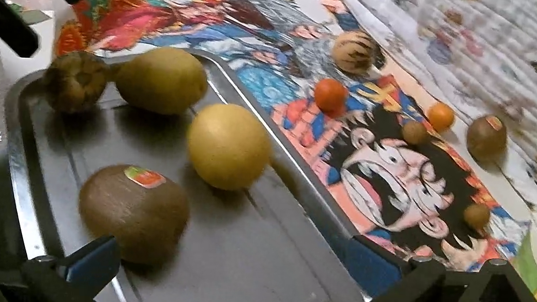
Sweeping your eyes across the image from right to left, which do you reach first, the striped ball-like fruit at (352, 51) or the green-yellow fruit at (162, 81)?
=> the striped ball-like fruit
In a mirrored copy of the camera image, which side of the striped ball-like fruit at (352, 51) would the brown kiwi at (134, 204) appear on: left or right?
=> right
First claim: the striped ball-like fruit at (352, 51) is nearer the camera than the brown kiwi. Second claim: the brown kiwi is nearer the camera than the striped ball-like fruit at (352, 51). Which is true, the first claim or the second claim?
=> the second claim
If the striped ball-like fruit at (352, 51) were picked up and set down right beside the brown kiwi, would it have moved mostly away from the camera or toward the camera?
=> toward the camera
